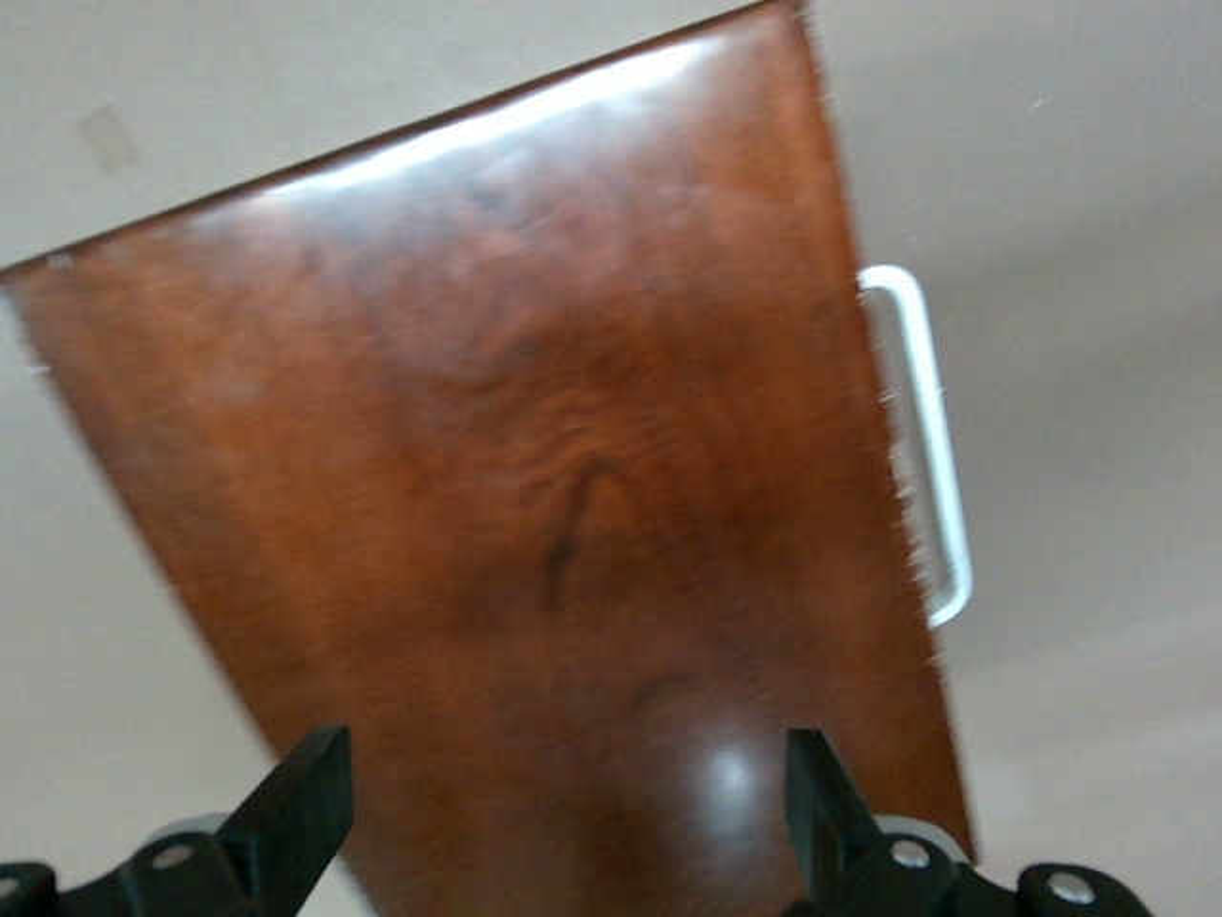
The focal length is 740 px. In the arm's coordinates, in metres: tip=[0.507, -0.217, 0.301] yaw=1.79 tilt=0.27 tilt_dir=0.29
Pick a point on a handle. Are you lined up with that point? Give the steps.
Handle: pixel (888, 277)
Where the gripper would land: (580, 545)
Error right in the image ≈ 0.178 m
Error up in the image ≈ 0.065 m
Image right, in the arm's axes = (cos(yaw), sin(yaw)) = (cos(1.79), sin(1.79)) = (-0.217, 0.976)
Image up, in the arm's axes = (-sin(yaw), cos(yaw)) = (-0.976, -0.217)
Move = error right * image right + error up * image up = 0.178 * (-0.217, 0.976) + 0.065 * (-0.976, -0.217) = (-0.102, 0.160) m
Target = tip + move = (0.507, -0.217) + (-0.102, 0.160) = (0.405, -0.057) m
Distance to move = sqrt((-0.102)^2 + 0.160^2) = 0.190 m
Lined up (within 0.02 m)? 0.190 >= 0.02, so no
